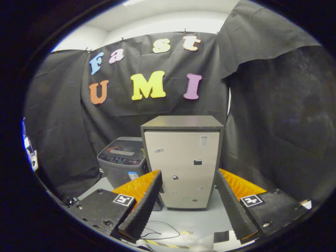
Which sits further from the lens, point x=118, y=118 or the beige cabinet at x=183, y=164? point x=118, y=118
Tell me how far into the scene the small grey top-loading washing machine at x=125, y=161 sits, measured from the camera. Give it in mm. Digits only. 679
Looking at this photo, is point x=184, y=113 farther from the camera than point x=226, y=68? Yes
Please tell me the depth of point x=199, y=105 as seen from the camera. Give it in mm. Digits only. 1134
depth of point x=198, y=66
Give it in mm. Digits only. 983
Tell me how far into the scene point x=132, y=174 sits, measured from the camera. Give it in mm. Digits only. 628
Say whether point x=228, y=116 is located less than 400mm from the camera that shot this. No
